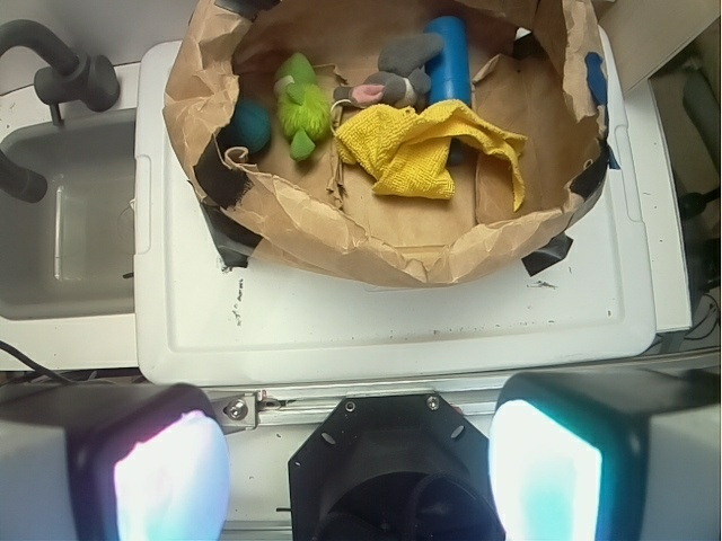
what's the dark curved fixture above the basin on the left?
a faucet
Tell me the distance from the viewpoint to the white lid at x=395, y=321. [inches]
11.1 in.
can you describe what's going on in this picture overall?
an open brown paper bag with some black tape on it sits on a white plastic surface, holding a few soft toys, a cloth and a blue cylinder. there's a grey sink with a dark faucet off to the left. the gripper's two glowing fingers show at the bottom.
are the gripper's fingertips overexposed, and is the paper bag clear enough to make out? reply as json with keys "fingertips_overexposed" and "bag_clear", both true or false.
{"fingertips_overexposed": true, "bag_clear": true}
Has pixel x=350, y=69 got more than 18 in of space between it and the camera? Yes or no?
No.
